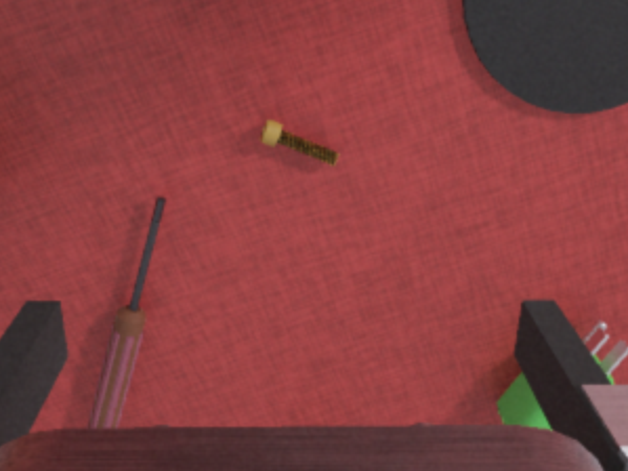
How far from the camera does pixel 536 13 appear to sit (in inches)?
9.00

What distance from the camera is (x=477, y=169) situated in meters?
0.26

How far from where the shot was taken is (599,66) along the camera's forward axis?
0.24m

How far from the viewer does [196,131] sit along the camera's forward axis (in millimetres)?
246

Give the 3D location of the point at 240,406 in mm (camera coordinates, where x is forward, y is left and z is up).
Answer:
(308, 35, -78)

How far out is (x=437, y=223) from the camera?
27.1cm

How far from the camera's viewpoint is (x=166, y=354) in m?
0.29

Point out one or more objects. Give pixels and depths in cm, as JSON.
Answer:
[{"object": "bolt", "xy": [297, 144], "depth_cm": 24.4}, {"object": "screwdriver", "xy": [124, 341], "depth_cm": 27.3}]

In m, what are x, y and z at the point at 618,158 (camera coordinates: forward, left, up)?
(0.262, -0.125, 0.032)

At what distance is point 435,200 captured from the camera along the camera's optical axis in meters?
0.27

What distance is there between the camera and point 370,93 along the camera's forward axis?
0.24 metres
